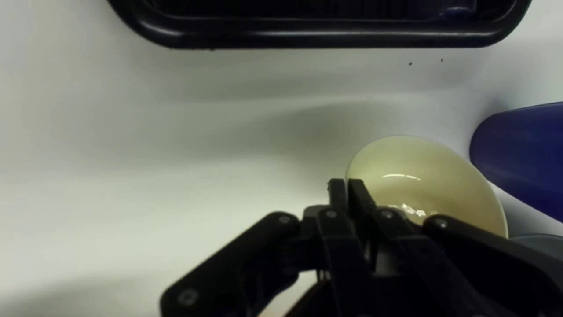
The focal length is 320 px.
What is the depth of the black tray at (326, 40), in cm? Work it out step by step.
True size: about 22.2 cm
Edge pixels: (126, 25), (518, 25)
Size in pixels = 518 - 126 = 392 px
Depth = focal length * true size / size in pixels = 320 * 22.2 / 392 = 18.1 cm
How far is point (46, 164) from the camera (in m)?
0.18
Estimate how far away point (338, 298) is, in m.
0.08
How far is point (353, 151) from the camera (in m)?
0.22
